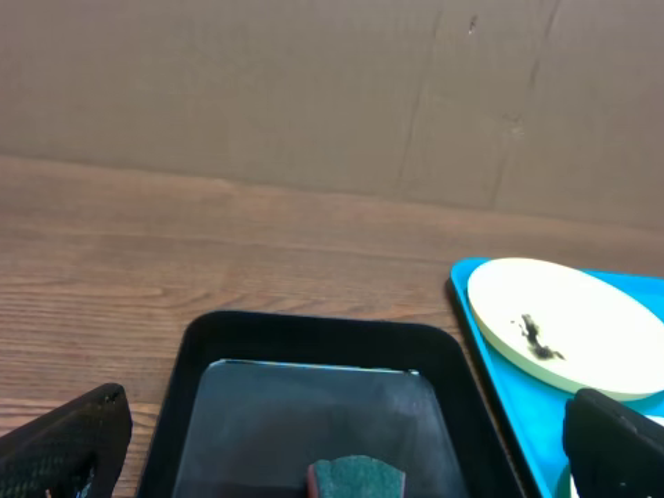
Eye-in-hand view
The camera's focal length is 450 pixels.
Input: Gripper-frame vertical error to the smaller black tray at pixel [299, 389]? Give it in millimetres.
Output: It's 149mm down.
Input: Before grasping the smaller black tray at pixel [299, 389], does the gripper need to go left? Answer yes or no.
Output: Yes.
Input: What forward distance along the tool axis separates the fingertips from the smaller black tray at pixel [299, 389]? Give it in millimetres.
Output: The smaller black tray at pixel [299, 389]: 164mm.
